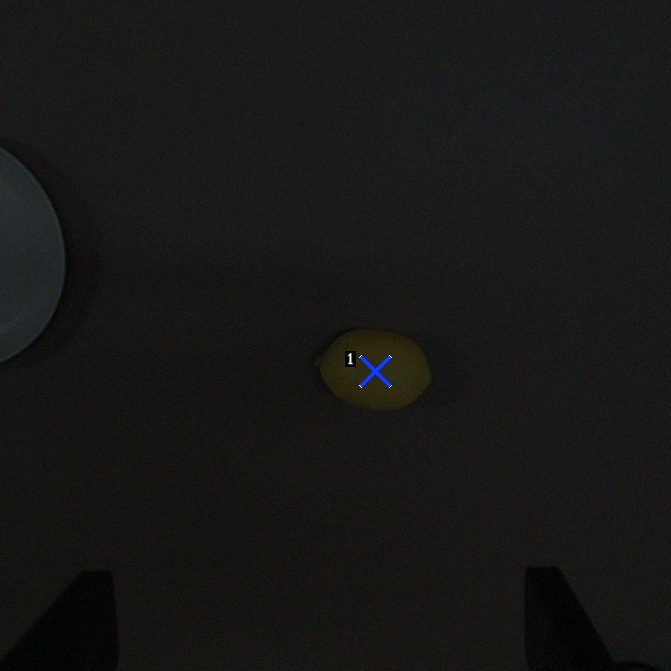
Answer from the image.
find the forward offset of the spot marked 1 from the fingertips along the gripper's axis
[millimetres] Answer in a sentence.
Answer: In the gripper's forward direction, the gap from the tips to the spot marked 1 measures 367 millimeters.
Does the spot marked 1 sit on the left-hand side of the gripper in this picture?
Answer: No.
